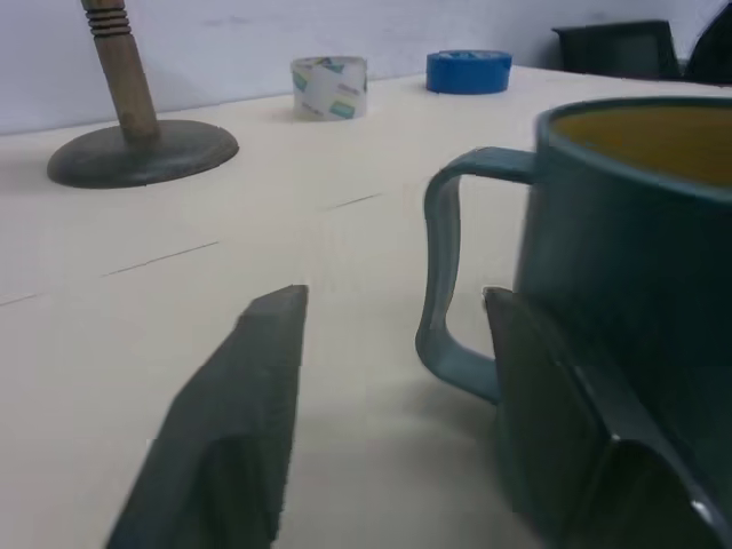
loop handle pixel ... <442, 275>
camera range to the spot at pixel <569, 402> ... 6.5 centimeters
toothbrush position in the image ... No toothbrush in this image
the spot at pixel <356, 423> distance to camera ... 13.9 centimeters
